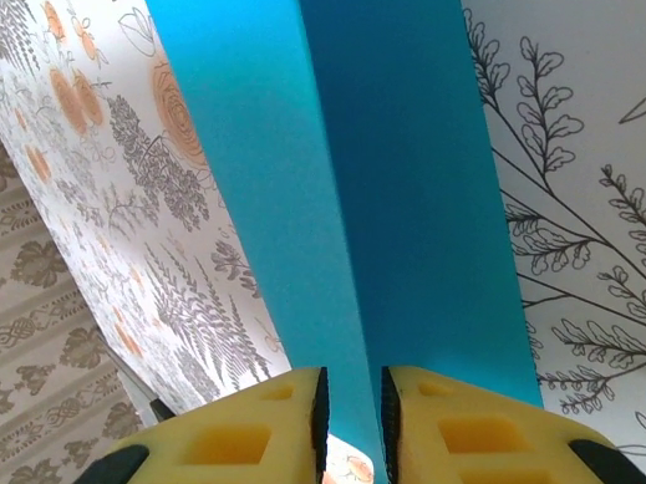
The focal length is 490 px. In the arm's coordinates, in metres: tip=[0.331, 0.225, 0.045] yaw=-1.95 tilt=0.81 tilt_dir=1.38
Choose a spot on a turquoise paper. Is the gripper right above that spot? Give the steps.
Turquoise paper: pixel (311, 27)
Where the gripper would land: (459, 298)
Offset right in the image ≈ -0.013 m
Offset up in the image ≈ 0.064 m
Image right, in the arm's axes = (cos(yaw), sin(yaw)) = (cos(-1.95), sin(-1.95)) = (-0.370, -0.929)
Image up, in the arm's axes = (-sin(yaw), cos(yaw)) = (0.929, -0.370)
Move = offset right * image right + offset up * image up = -0.013 * (-0.370, -0.929) + 0.064 * (0.929, -0.370) = (0.064, -0.012) m
Goal = tip + move = (0.331, 0.225) + (0.064, -0.012) = (0.395, 0.213) m
Distance to move = sqrt(0.064^2 + (-0.012)^2) = 0.065 m
Lined up (within 0.02 m)? 0.065 >= 0.02, so no
